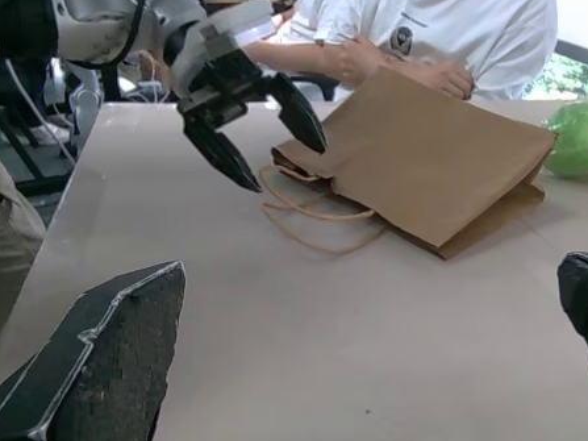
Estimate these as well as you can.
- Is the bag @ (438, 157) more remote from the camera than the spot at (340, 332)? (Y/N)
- Y.
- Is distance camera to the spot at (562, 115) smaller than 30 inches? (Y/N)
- Y.
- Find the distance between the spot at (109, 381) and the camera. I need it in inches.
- 3 inches.
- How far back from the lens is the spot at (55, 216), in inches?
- 17 inches.
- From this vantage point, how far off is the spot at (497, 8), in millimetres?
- 870 millimetres.
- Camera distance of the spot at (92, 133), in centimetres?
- 60 centimetres.
